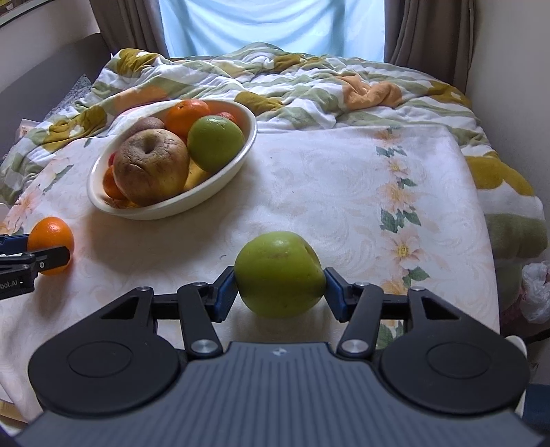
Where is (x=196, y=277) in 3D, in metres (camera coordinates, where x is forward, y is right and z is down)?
(0.178, -0.060, 0.049)

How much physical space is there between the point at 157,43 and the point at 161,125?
139.0 cm

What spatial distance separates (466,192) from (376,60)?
52.20 inches

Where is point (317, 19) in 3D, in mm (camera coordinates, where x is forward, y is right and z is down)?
(1069, 207, -1016)

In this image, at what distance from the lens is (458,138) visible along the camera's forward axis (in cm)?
54.8

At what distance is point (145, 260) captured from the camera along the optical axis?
0.190 meters

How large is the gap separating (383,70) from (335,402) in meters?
1.136

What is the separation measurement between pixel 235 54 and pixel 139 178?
3.663ft

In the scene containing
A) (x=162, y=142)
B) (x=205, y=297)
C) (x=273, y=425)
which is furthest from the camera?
(x=162, y=142)

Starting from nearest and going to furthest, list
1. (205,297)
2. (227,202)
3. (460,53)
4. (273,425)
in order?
1. (273,425)
2. (205,297)
3. (227,202)
4. (460,53)

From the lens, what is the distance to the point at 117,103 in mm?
782

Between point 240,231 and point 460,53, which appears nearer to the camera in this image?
point 240,231

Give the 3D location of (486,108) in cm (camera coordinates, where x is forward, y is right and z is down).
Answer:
(70.7, 83.2, -41.1)

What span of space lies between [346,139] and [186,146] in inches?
6.96

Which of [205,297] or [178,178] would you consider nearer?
[205,297]

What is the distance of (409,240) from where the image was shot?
182mm

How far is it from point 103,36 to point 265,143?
1.722 meters

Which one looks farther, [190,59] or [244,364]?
[190,59]

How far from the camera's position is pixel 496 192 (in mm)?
314

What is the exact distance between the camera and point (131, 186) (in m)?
0.179

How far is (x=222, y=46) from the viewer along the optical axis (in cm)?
128.2

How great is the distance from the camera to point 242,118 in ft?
0.866

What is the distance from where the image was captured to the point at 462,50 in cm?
76.1
